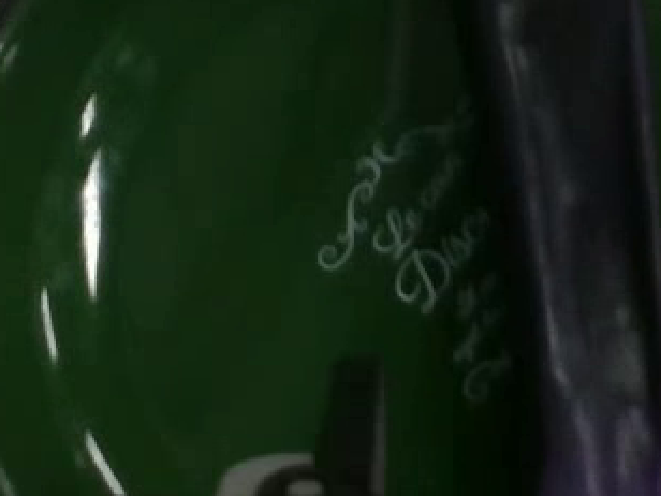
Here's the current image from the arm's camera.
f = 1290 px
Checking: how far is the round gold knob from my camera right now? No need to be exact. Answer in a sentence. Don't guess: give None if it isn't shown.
None
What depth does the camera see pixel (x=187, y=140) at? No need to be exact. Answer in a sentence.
Its depth is about 12 inches.
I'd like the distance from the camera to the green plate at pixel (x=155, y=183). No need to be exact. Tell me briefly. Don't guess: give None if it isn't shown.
Roughly 12 inches from the viewpoint.
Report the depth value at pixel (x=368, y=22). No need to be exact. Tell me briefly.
12 inches from the camera.
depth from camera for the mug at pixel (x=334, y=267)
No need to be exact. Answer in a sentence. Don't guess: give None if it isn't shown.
None
